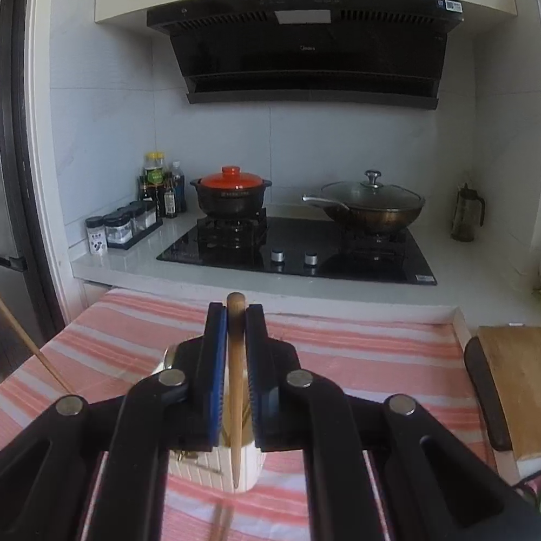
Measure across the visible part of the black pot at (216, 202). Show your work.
Actual span ~ 19.8 cm
Opposite edges: (198, 198), (263, 199)
Span in pixels = sqrt((263 - 198)**2 + (199 - 198)**2) = 65 px
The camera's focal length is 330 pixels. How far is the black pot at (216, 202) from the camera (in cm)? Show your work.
Depth = focal length * actual span / span in pixels = 330 * 19.8 / 65 = 100.5 cm
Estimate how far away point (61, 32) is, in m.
0.735
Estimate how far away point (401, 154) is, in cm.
107.5
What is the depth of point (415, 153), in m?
1.056
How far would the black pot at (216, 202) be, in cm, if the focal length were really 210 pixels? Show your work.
Depth = focal length * actual span / span in pixels = 210 * 19.8 / 65 = 64.0 cm
